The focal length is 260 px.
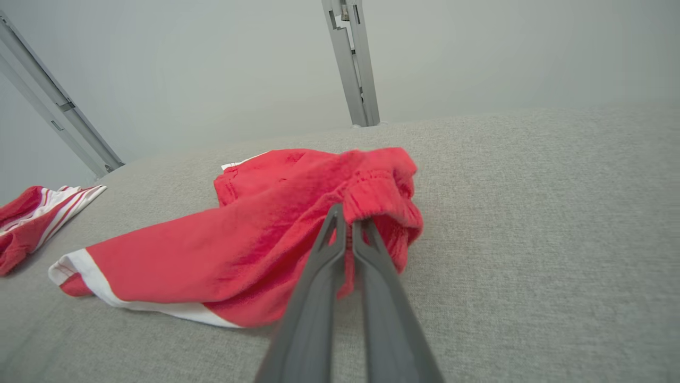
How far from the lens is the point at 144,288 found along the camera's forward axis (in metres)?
0.189

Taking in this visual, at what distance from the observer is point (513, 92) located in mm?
556

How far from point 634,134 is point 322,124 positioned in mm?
594

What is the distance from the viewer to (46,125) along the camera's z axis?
77.7cm

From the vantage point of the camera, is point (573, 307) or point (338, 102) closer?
point (573, 307)

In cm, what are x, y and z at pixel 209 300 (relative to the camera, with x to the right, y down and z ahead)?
(-8.7, 7.3, 17.1)

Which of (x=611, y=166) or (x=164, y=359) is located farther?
(x=611, y=166)

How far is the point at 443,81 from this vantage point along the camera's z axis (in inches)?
22.75

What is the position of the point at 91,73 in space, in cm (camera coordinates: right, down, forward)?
(-76.6, -36.0, 77.2)

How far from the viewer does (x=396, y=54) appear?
22.30 inches

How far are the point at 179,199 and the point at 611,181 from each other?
43.5cm

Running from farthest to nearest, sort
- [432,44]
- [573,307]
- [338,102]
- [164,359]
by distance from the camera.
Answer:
1. [338,102]
2. [432,44]
3. [164,359]
4. [573,307]

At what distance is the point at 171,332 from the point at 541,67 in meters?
0.713

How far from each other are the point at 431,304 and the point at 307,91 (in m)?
0.618

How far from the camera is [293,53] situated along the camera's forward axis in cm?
61.7

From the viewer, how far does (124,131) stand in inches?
35.31

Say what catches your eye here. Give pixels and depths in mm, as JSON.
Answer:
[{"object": "garment", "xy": [255, 250], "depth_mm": 163}]

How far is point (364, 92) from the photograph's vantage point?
64.0cm
